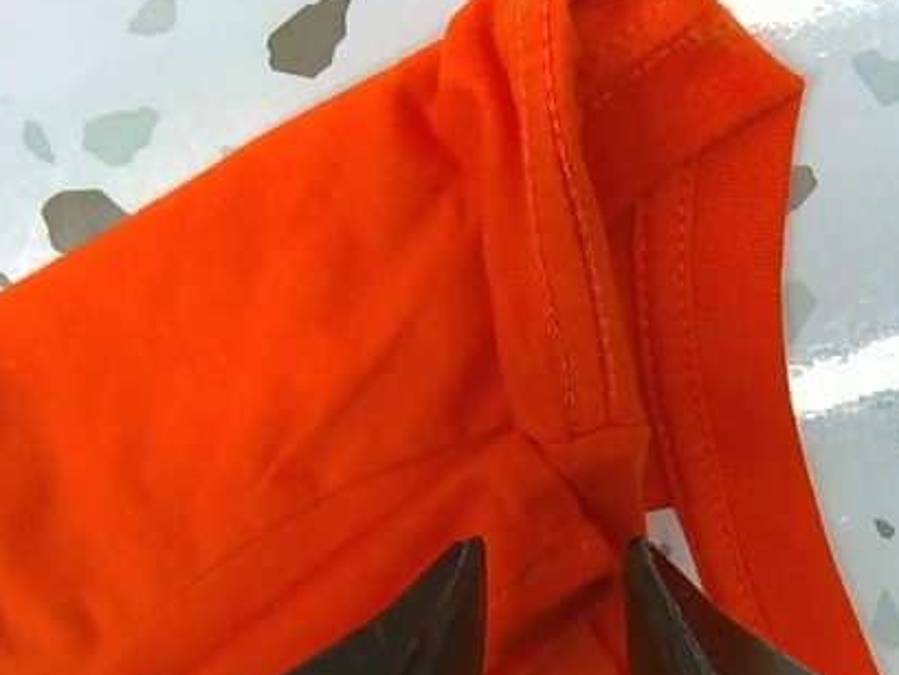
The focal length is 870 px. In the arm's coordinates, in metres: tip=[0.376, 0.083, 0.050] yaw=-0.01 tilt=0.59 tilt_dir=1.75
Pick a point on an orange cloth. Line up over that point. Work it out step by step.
Orange cloth: at (467, 302)
Spot straight below the gripper: (565, 522)
Gap right in the picture: about -0.019 m
Gap up in the picture: about 0.041 m
Picture right, in the arm's axes = (cos(yaw), sin(yaw)) = (cos(-0.01), sin(-0.01)) = (1.000, -0.010)
Picture up, in the arm's axes = (-sin(yaw), cos(yaw)) = (0.010, 1.000)
Move = gap right * picture right + gap up * picture up = -0.019 * (1.000, -0.010) + 0.041 * (0.010, 1.000) = (-0.019, 0.041) m
Goal = tip + move = (0.376, 0.083) + (-0.019, 0.041) = (0.357, 0.124) m
Length of the move = sqrt((-0.019)^2 + 0.041^2) = 0.045 m
Lined up before moving (within 0.02 m)? 0.045 >= 0.02, so no
